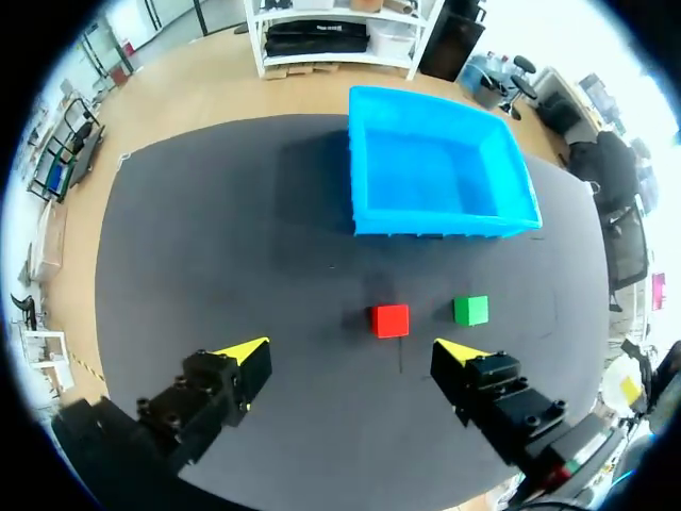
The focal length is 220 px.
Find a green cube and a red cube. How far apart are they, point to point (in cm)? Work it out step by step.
Green cube: pixel (470, 311), depth ~ 20.8 cm
Red cube: pixel (389, 318), depth ~ 20.0 cm
Difference across the image ~ 9.0 cm
Depth difference = 20.8 - 20.0 = 0.8 cm
Distance = sqrt(difference across the image**2 + depth difference**2) = sqrt(9.0**2 + 0.8**2) = 9.0 cm
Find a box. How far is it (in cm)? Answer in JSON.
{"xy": [436, 177], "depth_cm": 26.1}
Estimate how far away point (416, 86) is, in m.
1.23
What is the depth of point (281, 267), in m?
0.23
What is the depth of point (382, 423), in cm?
20.6
